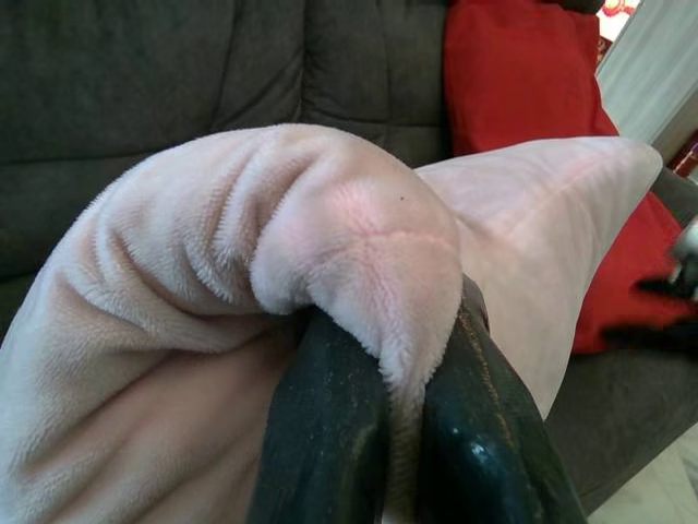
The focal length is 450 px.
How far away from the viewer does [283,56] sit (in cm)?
58.1

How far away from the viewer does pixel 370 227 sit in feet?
0.20

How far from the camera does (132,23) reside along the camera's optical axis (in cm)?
45.6

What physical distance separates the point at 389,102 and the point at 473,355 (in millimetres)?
696

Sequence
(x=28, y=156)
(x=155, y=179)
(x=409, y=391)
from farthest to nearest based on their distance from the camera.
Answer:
(x=28, y=156), (x=155, y=179), (x=409, y=391)

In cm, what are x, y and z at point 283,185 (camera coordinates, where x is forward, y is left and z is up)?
(7.2, 1.1, 1.2)

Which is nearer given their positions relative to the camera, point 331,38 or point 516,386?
point 516,386

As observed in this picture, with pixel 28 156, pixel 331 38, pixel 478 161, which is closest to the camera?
pixel 478 161

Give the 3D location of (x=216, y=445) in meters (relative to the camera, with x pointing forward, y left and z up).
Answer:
(0.087, 0.027, -0.038)

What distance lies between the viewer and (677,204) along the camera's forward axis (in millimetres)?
836

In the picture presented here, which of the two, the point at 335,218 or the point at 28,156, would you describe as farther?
the point at 28,156

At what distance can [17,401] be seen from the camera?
76 mm

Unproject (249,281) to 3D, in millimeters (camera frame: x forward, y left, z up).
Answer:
(74, 17, -4)

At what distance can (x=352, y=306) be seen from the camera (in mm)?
61

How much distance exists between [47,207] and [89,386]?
0.48 m

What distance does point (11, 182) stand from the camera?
1.442ft

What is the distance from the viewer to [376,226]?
0.06 meters

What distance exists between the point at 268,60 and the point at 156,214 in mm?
557

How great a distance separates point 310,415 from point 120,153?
520mm

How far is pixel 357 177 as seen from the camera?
2.74 inches

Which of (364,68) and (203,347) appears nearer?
(203,347)

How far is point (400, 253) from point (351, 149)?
2.4 cm

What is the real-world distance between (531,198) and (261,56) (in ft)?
1.49
